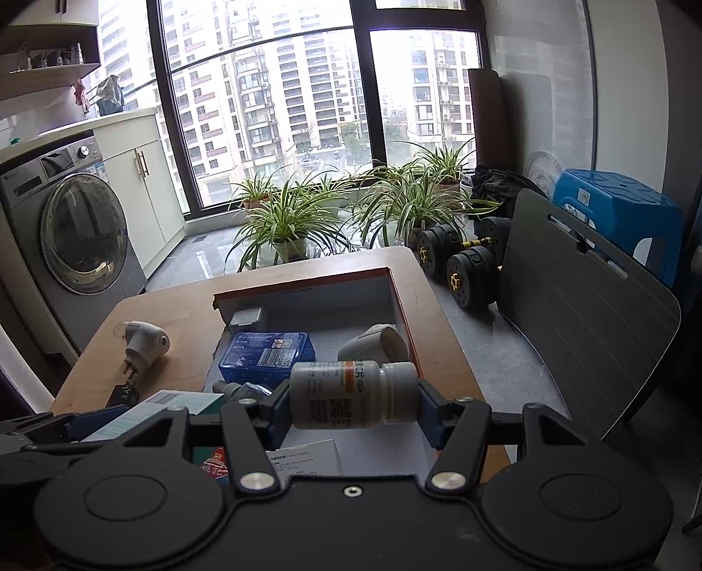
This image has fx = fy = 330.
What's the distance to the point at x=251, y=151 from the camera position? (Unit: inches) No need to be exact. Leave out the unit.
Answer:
66
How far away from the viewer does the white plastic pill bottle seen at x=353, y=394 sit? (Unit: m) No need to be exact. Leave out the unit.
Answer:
0.11
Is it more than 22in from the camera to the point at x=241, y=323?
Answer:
no
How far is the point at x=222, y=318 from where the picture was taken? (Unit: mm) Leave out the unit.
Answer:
400
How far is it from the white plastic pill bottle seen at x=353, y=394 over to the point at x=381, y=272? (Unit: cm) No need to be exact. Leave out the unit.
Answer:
27
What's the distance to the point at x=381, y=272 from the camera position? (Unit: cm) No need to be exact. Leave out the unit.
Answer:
37
